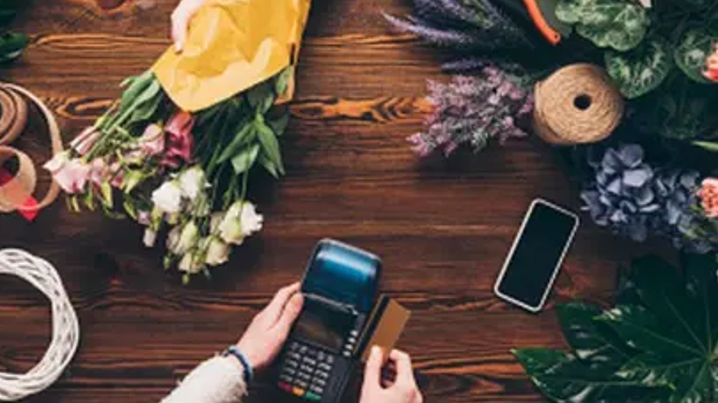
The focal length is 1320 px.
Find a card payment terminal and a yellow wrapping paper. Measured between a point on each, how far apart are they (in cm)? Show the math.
Card payment terminal: pixel (330, 322), depth ~ 160.5 cm
Yellow wrapping paper: pixel (250, 15), depth ~ 154.8 cm
Gap across the image ~ 38.0 cm
Depth gap = 160.5 - 154.8 = 5.7 cm
Distance = sqrt(gap across the image**2 + depth gap**2) = sqrt(38.0**2 + 5.7**2) = 38.4 cm
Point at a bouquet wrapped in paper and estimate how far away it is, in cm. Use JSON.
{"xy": [211, 102], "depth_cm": 152.4}
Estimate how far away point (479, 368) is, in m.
1.63
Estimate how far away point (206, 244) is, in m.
1.57
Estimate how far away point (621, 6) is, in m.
1.46
